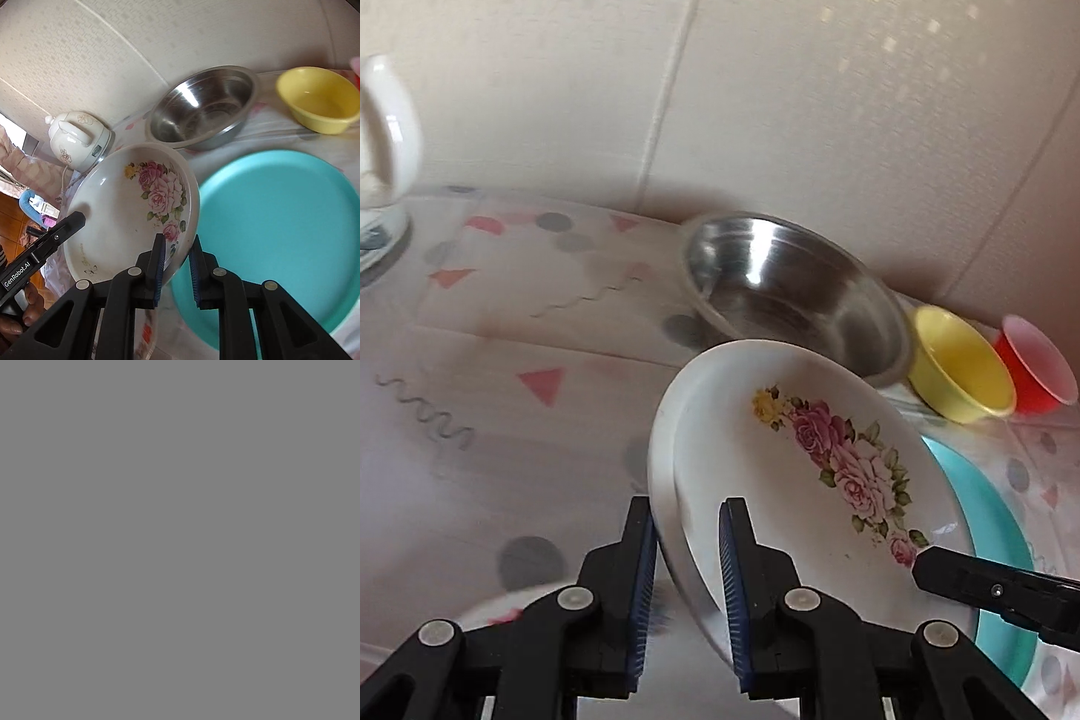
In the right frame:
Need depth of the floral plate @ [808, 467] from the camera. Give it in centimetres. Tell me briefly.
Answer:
The floral plate @ [808, 467] appears at a camera distance of 18 cm.
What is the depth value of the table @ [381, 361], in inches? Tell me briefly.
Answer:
The distance between the lens and the table @ [381, 361] is 8 in.
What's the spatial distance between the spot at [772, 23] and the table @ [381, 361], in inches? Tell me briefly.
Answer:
The Euclidean distance from the spot at [772, 23] to the table @ [381, 361] measures 14 in.
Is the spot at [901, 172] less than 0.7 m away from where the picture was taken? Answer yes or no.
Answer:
yes
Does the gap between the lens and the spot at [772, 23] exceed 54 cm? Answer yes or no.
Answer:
no
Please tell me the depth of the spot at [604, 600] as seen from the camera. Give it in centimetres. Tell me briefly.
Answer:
Relative to the camera, the spot at [604, 600] sits at a depth of 7 cm.
